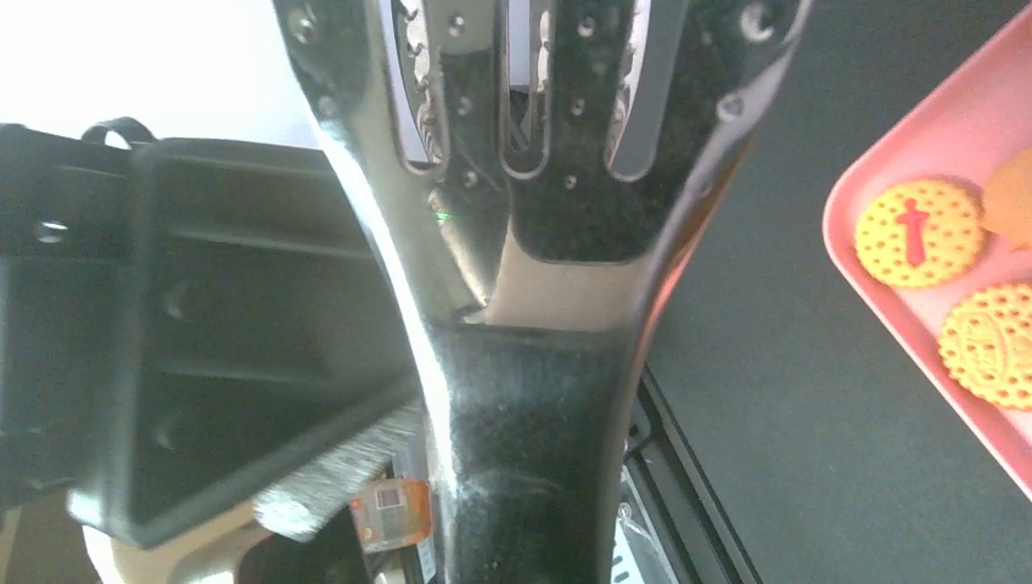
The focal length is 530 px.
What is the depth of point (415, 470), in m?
0.722
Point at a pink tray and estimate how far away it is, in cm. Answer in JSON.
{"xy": [965, 130], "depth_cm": 21.6}
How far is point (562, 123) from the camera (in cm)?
7.5
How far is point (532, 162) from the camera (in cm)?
7.8
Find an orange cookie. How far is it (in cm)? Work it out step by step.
Pixel: (919, 231)
Opposite edges: (908, 183), (929, 284)
Size in the image = √((929 - 908)² + (284 - 183)²) = 103 px
True size ≈ 4.5 cm
Distance = focal length · true size / size in the image = 530 · 4.5 / 103 = 23.2 cm
